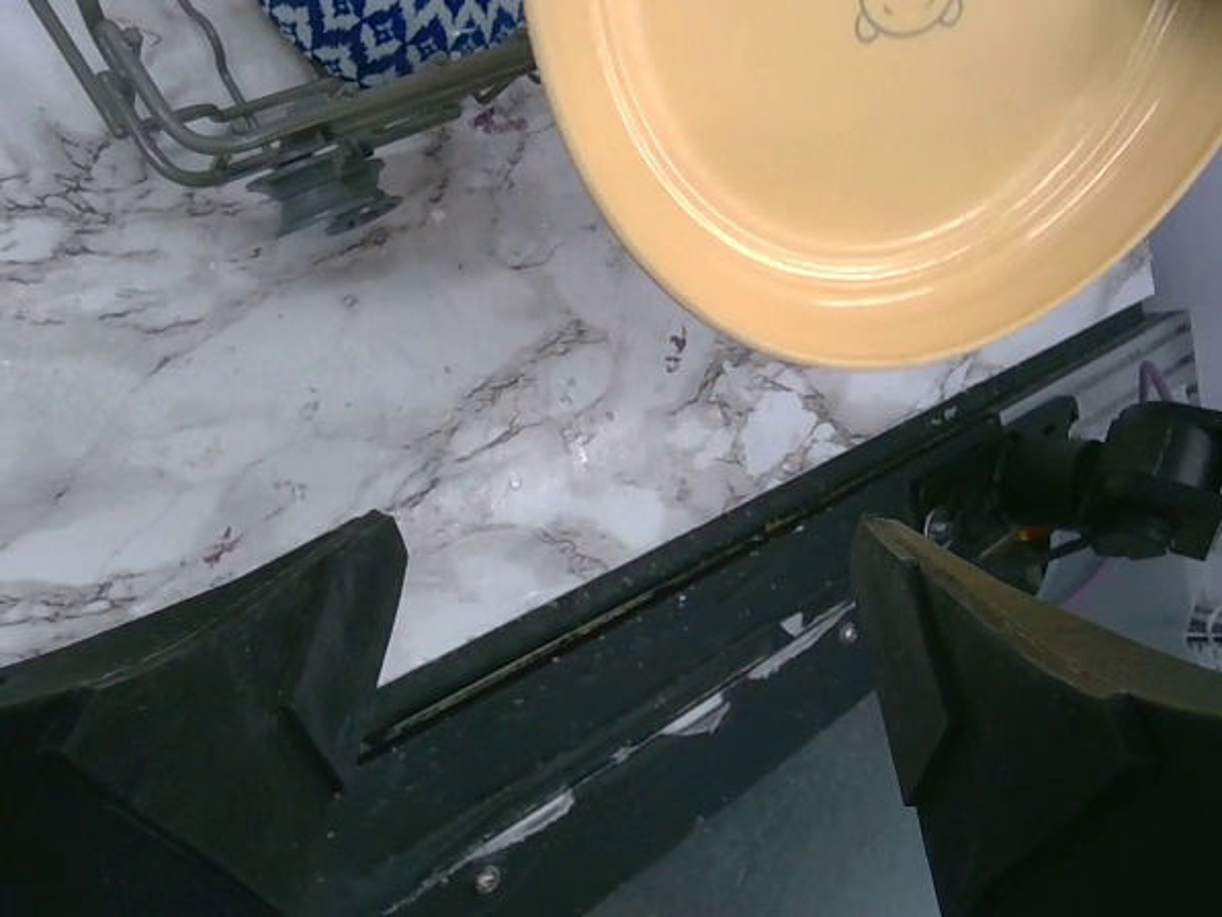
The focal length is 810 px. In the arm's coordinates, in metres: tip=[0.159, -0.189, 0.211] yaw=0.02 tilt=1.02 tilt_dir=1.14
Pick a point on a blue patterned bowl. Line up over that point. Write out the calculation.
Blue patterned bowl: pixel (371, 5)
Spot straight below the gripper: (346, 485)
Error right in the picture ≈ -0.006 m (as if seen from straight overhead; perspective puts the point's pixel right of the landing spot)
Error up in the picture ≈ 0.164 m
Picture right, in the arm's axes = (cos(yaw), sin(yaw)) = (cos(0.02), sin(0.02)) = (1.000, 0.020)
Picture up, in the arm's axes = (-sin(yaw), cos(yaw)) = (-0.020, 1.000)
Move = error right × picture right + error up × picture up = -0.006 × (1.000, 0.020) + 0.164 × (-0.020, 1.000) = (-0.009, 0.164) m
New position = tip + move = (0.159, -0.189) + (-0.009, 0.164) = (0.150, -0.025) m
Distance to move = √((-0.009)² + 0.164²) = 0.164 m
Lined up before the move (within 0.02 m)? 0.164 ≥ 0.02, so no
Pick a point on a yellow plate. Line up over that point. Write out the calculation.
Yellow plate: pixel (870, 148)
Spot straight below the gripper: (346, 485)
Error right in the picture ≈ 0.082 m
Error up in the picture ≈ 0.093 m
Picture right, in the arm's axes = (cos(yaw), sin(yaw)) = (cos(0.02), sin(0.02)) = (1.000, 0.020)
Picture up, in the arm's axes = (-sin(yaw), cos(yaw)) = (-0.020, 1.000)
Move = error right × picture right + error up × picture up = 0.082 × (1.000, 0.020) + 0.093 × (-0.020, 1.000) = (0.080, 0.095) m
New position = tip + move = (0.159, -0.189) + (0.080, 0.095) = (0.239, -0.094) m
Distance to move = √(0.080² + 0.095²) = 0.124 m
Lined up before the move (within 0.02 m)? 0.124 ≥ 0.02, so no
